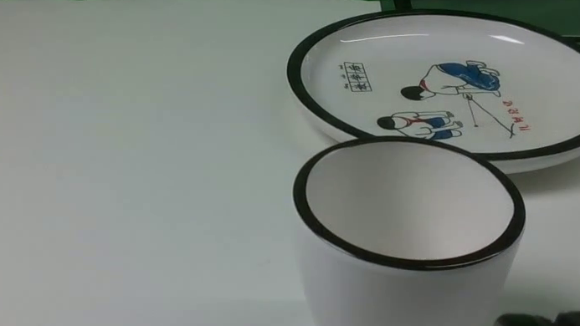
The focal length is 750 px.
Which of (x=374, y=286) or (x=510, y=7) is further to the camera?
(x=510, y=7)

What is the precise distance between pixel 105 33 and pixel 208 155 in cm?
18.9

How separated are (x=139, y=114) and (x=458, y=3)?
281mm

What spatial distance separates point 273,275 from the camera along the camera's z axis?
0.341 m

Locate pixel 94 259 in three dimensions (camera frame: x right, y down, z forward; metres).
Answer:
(-0.091, 0.045, 0.348)

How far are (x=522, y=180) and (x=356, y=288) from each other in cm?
19.8

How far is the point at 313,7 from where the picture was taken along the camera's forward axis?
601 millimetres

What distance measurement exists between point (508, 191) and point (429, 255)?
4.9 cm

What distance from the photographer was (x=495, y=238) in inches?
9.49

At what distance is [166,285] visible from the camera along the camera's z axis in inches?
13.17

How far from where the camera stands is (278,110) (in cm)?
46.5

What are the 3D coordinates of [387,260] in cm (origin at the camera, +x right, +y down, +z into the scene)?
(2.9, 3.0, 22.9)

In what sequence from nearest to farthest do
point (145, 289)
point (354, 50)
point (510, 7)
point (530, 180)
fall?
point (145, 289), point (530, 180), point (354, 50), point (510, 7)

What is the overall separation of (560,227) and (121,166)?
229 mm

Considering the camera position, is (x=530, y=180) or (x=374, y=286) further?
(x=530, y=180)

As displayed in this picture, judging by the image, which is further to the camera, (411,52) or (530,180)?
(411,52)

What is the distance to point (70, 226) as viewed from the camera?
14.47 inches

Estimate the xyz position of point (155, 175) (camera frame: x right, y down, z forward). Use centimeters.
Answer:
(-7.3, 0.7, 40.5)

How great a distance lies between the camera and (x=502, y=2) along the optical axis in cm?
60.2

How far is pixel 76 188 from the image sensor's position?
1.293 ft

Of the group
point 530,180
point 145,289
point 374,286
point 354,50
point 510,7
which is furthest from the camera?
point 510,7

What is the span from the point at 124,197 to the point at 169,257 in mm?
55

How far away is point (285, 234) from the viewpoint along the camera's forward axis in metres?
0.365
